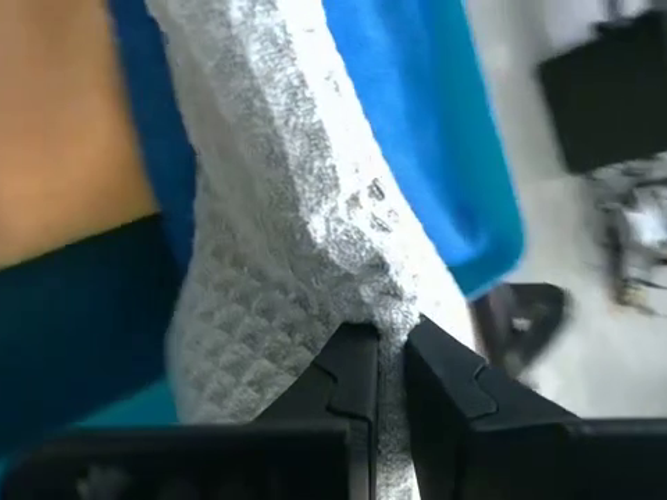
[INFO] the spot at x=620, y=311 observed depth: 246.3 centimeters
[INFO] front-most of the spot at x=510, y=250, the spot at x=127, y=304: the spot at x=127, y=304
[INFO] viewer distance to the blue towel @ x=467, y=139: 21.8 centimeters
[INFO] the spot at x=407, y=288 depth: 8.8 centimeters
